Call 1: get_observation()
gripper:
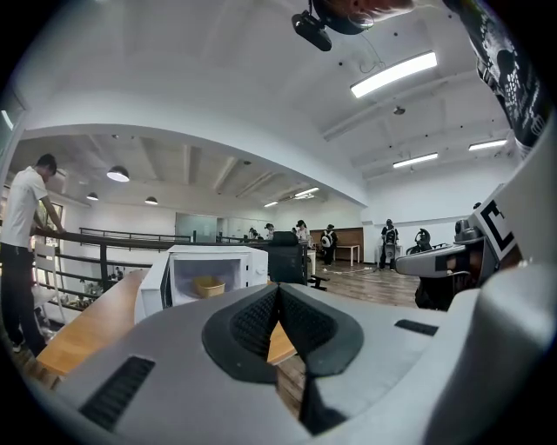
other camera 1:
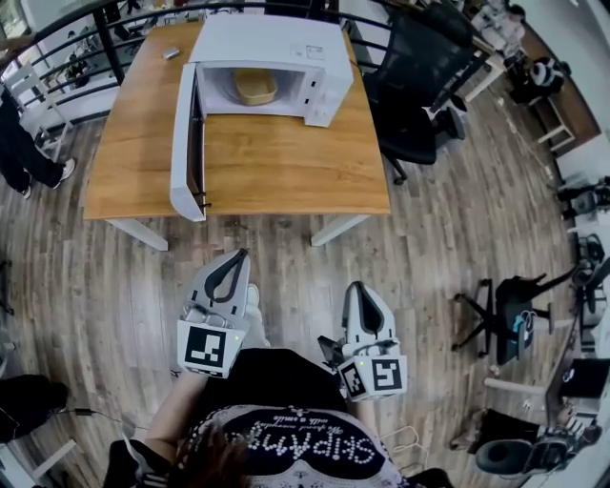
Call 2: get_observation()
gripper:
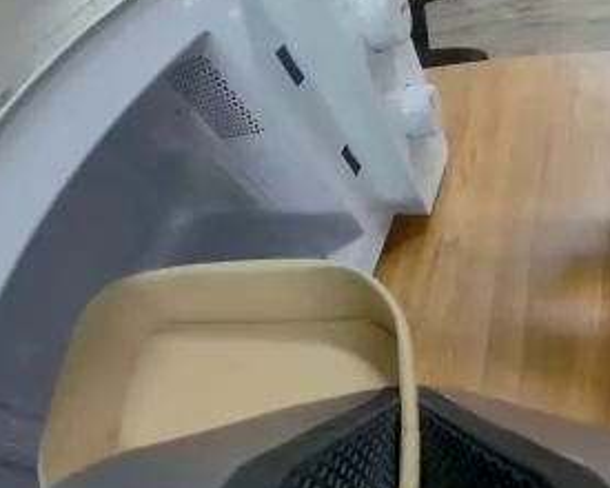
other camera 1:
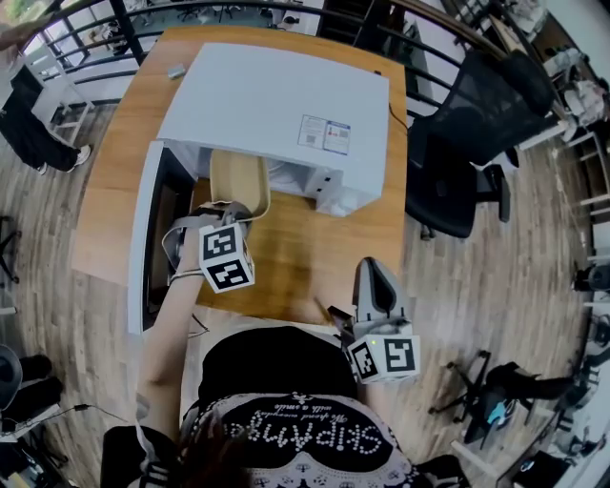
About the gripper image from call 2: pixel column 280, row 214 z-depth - 0.29 meters
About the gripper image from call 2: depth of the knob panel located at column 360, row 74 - 0.18 meters
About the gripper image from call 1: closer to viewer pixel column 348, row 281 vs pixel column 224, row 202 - Pixel column 348, row 281
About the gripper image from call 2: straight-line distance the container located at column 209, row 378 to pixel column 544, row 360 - 0.20 meters
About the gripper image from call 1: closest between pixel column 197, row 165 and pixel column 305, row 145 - Pixel column 305, row 145
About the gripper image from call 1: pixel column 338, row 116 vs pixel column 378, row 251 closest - Pixel column 338, row 116
